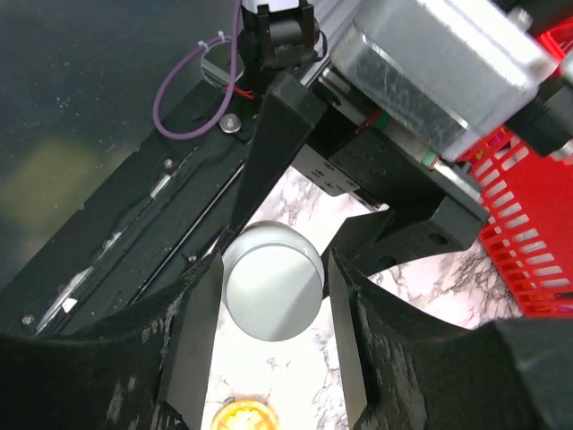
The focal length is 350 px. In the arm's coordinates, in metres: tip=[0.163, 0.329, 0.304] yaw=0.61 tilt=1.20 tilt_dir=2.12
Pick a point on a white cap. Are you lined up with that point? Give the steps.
White cap: pixel (273, 291)
Where the gripper would land, going straight down: (274, 263)
Gap right in the picture: about -0.001 m
Gap up in the picture: about -0.012 m
Picture right, in the arm's axes = (cos(yaw), sin(yaw)) = (cos(0.61), sin(0.61)) = (0.820, 0.573)
Picture up, in the arm's axes = (-sin(yaw), cos(yaw)) = (-0.573, 0.820)
Move = gap right * picture right + gap up * picture up = -0.001 * (0.820, 0.573) + (-0.012) * (-0.573, 0.820) = (0.006, -0.010) m
Goal = tip + move = (0.163, 0.329) + (0.006, -0.010) = (0.169, 0.319) m
Length of the move = sqrt(0.006^2 + (-0.010)^2) = 0.012 m
Lined up (within 0.02 m)? 0.012 < 0.02, so yes
